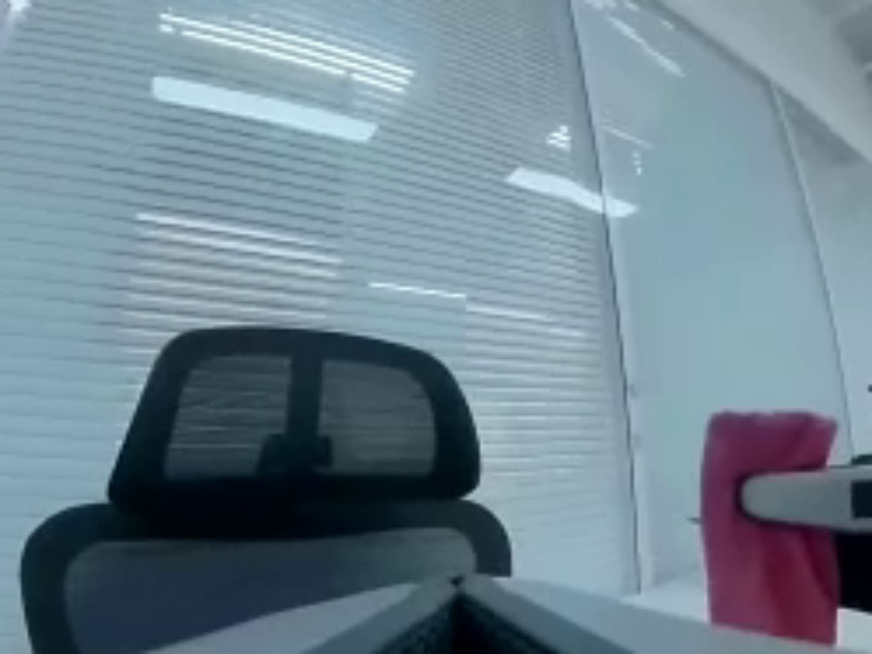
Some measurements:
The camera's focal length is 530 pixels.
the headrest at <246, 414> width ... 17.7 cm.
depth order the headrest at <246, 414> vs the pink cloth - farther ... The headrest.
